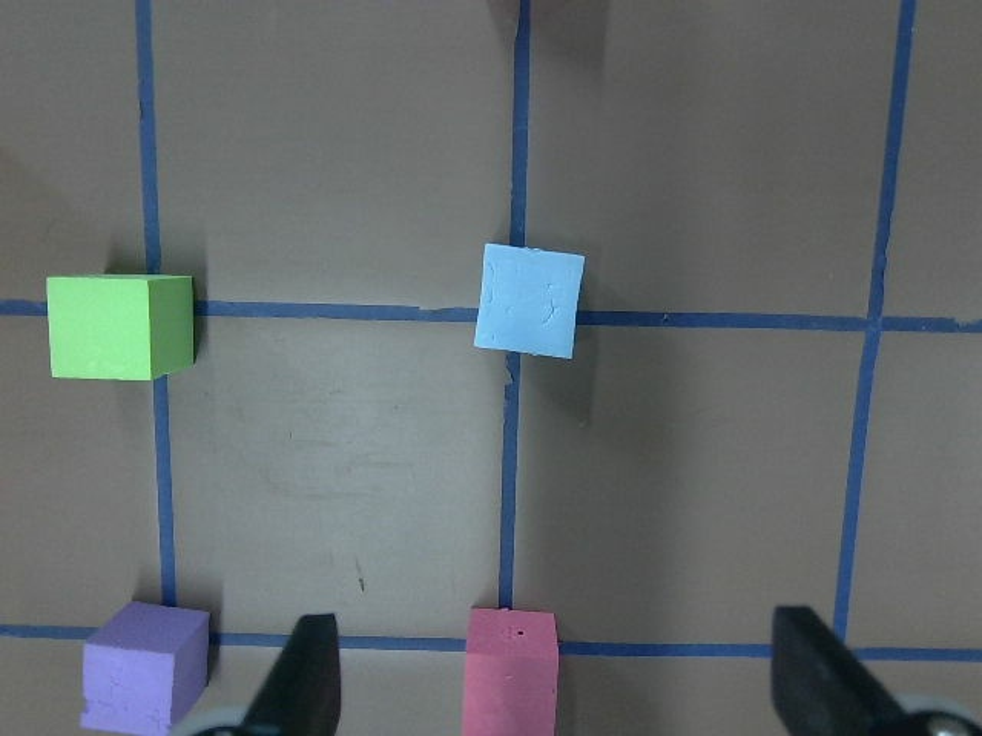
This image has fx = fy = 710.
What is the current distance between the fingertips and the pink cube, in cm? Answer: 31.6 cm, roughly.
